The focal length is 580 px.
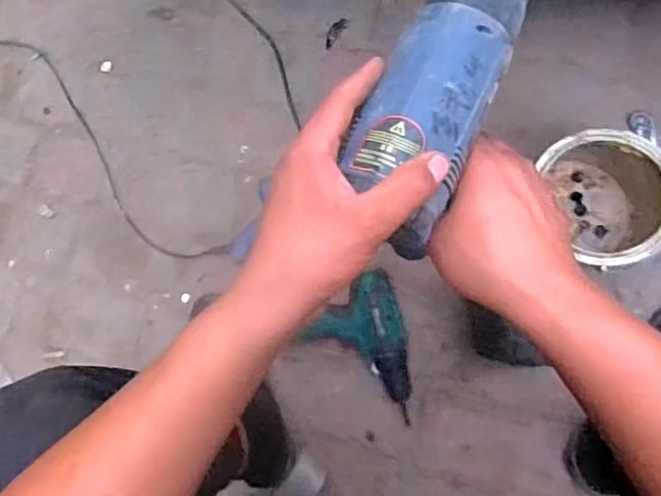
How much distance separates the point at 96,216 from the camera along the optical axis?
92.2 centimetres

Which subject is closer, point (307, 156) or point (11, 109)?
point (307, 156)

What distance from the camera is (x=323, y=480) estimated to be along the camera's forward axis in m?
0.852

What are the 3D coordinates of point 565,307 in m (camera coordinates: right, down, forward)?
(0.123, 0.031, 0.327)

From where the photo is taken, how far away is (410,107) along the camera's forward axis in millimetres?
349

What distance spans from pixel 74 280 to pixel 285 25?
546 millimetres

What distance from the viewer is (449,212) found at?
37.2cm

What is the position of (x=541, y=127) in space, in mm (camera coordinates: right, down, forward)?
(322, -189, 928)

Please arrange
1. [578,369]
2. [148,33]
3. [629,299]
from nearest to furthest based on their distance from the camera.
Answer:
[578,369] < [629,299] < [148,33]

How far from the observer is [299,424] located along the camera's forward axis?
0.850 meters

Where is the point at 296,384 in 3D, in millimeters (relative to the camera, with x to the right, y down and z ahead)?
(-52, 195, 850)

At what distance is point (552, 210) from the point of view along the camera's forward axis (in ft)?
1.229

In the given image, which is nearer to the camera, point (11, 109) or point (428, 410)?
point (428, 410)

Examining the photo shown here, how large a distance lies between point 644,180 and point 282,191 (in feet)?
2.100

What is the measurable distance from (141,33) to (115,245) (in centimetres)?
35.9

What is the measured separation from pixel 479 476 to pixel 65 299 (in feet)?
2.248

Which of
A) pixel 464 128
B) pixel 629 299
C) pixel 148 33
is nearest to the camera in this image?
pixel 464 128

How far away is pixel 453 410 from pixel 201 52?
0.666 metres

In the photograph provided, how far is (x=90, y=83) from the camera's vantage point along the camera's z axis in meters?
0.934

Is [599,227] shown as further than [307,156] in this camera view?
Yes

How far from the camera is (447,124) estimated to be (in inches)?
13.82

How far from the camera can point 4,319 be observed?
94.1cm

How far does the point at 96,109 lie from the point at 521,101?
27.40 inches
